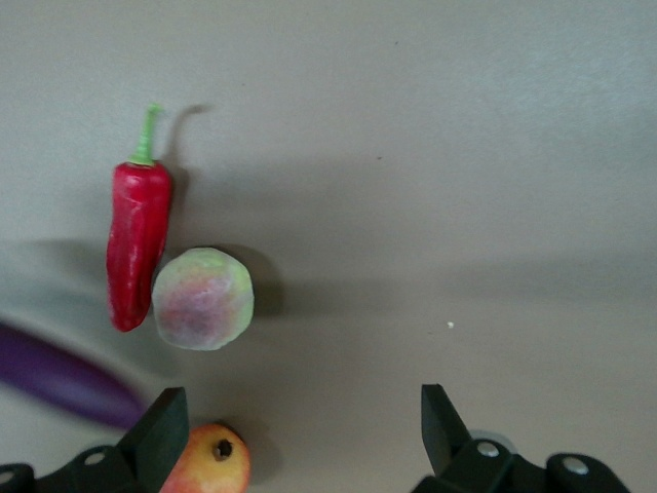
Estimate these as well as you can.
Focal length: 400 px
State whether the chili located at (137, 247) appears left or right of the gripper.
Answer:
Left
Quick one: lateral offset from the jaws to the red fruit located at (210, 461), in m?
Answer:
0.088 m left
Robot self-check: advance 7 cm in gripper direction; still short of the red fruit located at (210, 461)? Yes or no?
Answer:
Yes
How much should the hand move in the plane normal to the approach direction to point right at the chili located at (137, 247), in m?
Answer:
0.133 m left / 0.045 m up
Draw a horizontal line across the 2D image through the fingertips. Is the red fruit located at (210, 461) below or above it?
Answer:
Below
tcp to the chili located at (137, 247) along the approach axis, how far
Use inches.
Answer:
About 5.5 in
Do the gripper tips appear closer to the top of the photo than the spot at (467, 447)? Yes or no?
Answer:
Yes
